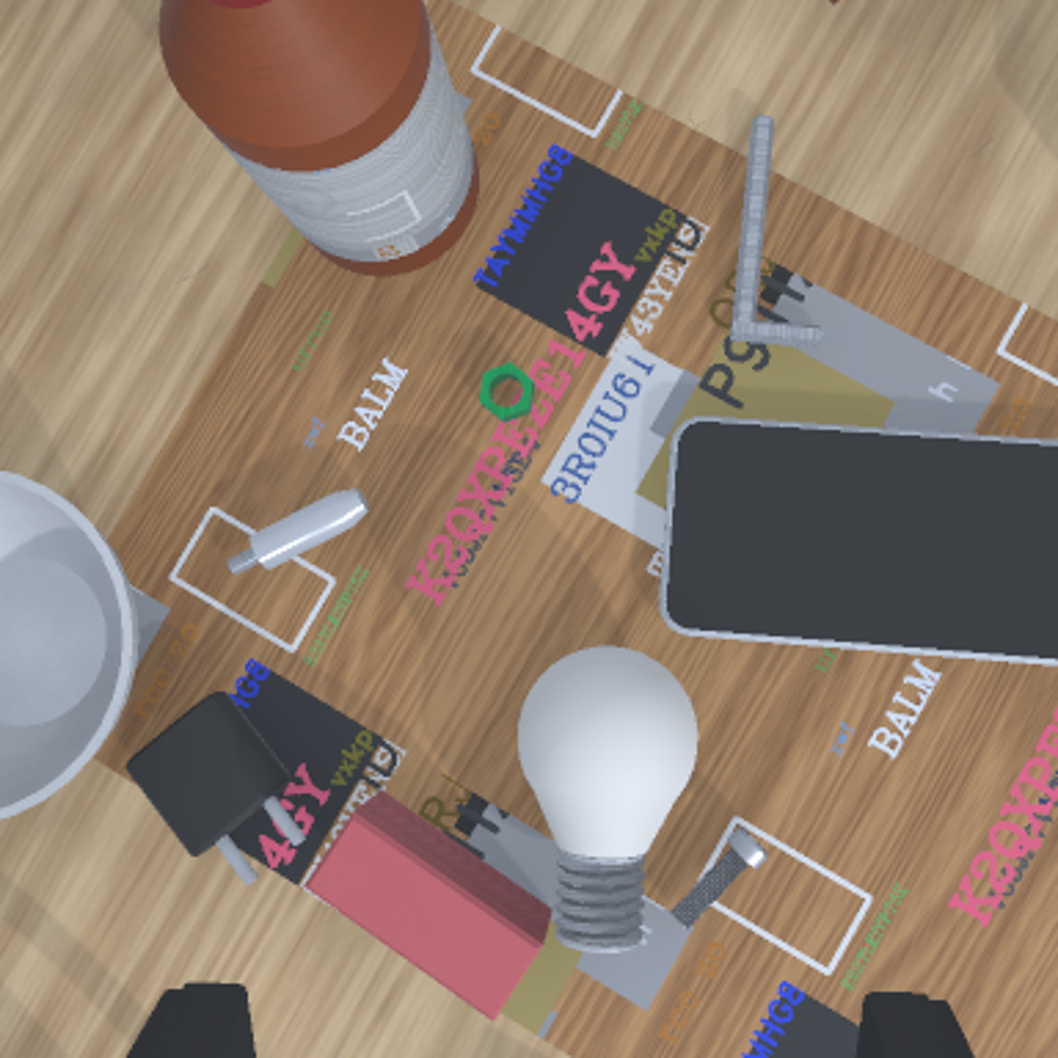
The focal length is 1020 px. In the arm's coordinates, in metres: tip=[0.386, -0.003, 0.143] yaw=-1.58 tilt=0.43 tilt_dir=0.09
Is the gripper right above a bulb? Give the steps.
Bulb: at (604, 783)
Spot straight below the gripper: (599, 790)
Error right in the picture ~ 0.001 m
Error up in the picture ~ 0.002 m
Picture right, in the arm's axes = (cos(yaw), sin(yaw)) = (cos(-1.58), sin(-1.58)) = (-0.009, -1.000)
Picture up, in the arm's axes = (-sin(yaw), cos(yaw)) = (1.000, -0.009)
Move = error right * picture right + error up * picture up = 0.001 * (-0.009, -1.000) + 0.002 * (1.000, -0.009) = (0.002, -0.001) m
New position = tip + move = (0.386, -0.003) + (0.002, -0.001) = (0.388, -0.004) m
Distance to move = sqrt(0.002**2 + (-0.001)**2) = 0.002 m
Lined up (within 0.02 m)? 0.002 < 0.02, so yes
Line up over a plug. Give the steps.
Plug: at (301, 530)
Spot straight below the gripper: (599, 790)
Error right in the picture ~ -0.096 m
Error up in the picture ~ 0.071 m
Picture right, in the arm's axes = (cos(yaw), sin(yaw)) = (cos(-1.58), sin(-1.58)) = (-0.009, -1.000)
Picture up, in the arm's axes = (-sin(yaw), cos(yaw)) = (1.000, -0.009)
Move = error right * picture right + error up * picture up = -0.096 * (-0.009, -1.000) + 0.071 * (1.000, -0.009) = (0.072, 0.095) m
New position = tip + move = (0.386, -0.003) + (0.072, 0.095) = (0.458, 0.092) m
Distance to move = sqrt(0.072**2 + 0.095**2) = 0.119 m
Lined up before the move (within 0.02 m)? 0.119 >= 0.02, so no
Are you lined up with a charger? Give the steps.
Charger: at (213, 778)
Spot straight below the gripper: (599, 790)
Error right in the picture ~ -0.120 m
Error up in the picture ~ -0.005 m
Picture right, in the arm's axes = (cos(yaw), sin(yaw)) = (cos(-1.58), sin(-1.58)) = (-0.009, -1.000)
Picture up, in the arm's axes = (-sin(yaw), cos(yaw)) = (1.000, -0.009)
Move = error right * picture right + error up * picture up = -0.120 * (-0.009, -1.000) + (-0.005) * (1.000, -0.009) = (-0.004, 0.120) m
New position = tip + move = (0.386, -0.003) + (-0.004, 0.120) = (0.382, 0.117) m
Distance to move = sqrt((-0.004)**2 + 0.120**2) = 0.120 m
Lined up (within 0.02 m)? 0.120 >= 0.02, so no
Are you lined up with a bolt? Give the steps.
Bolt: at (720, 877)
Spot straight below the gripper: (599, 790)
Error right in the picture ~ 0.035 m
Error up in the picture ~ -0.032 m
Picture right, in the arm's axes = (cos(yaw), sin(yaw)) = (cos(-1.58), sin(-1.58)) = (-0.009, -1.000)
Picture up, in the arm's axes = (-sin(yaw), cos(yaw)) = (1.000, -0.009)
Move = error right * picture right + error up * picture up = 0.035 * (-0.009, -1.000) + (-0.032) * (1.000, -0.009) = (-0.032, -0.035) m
New position = tip + move = (0.386, -0.003) + (-0.032, -0.035) = (0.354, -0.038) m
Distance to move = sqrt((-0.032)**2 + (-0.035)**2) = 0.047 m
Lined up (within 0.02 m)? 0.047 >= 0.02, so no
